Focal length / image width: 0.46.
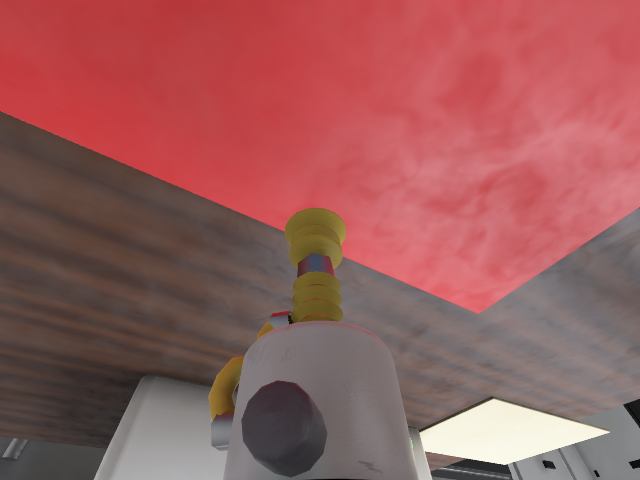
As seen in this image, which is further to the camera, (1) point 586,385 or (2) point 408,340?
(1) point 586,385

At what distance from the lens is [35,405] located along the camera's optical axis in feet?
1.666

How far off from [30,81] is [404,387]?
1.850 feet

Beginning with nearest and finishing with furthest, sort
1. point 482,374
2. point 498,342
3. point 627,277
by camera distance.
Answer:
1. point 627,277
2. point 498,342
3. point 482,374

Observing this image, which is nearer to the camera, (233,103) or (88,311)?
(233,103)

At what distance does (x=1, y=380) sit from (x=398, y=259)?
1.945 feet

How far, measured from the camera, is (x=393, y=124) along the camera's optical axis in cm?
19.8

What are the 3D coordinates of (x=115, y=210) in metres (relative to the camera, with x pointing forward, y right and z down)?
(0.263, -0.175, -0.025)

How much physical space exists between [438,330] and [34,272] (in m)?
0.459

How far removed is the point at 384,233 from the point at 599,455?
324.9 cm

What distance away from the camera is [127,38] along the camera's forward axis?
0.163 m

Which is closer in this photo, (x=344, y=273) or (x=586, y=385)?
(x=344, y=273)

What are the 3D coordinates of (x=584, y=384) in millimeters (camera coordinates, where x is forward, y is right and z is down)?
(528, 454, 248)

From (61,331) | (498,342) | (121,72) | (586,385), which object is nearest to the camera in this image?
(121,72)

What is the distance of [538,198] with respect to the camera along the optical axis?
0.239 m

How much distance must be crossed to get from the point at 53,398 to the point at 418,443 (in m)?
0.649

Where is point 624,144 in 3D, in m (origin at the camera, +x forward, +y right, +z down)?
(0.212, 0.210, -0.066)

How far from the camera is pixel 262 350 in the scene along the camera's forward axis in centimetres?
7.0

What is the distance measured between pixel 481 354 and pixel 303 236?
44.5cm

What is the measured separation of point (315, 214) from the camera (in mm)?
116

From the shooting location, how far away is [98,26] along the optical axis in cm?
15.9

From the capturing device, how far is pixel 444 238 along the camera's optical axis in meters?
0.263

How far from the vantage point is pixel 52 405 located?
0.510m
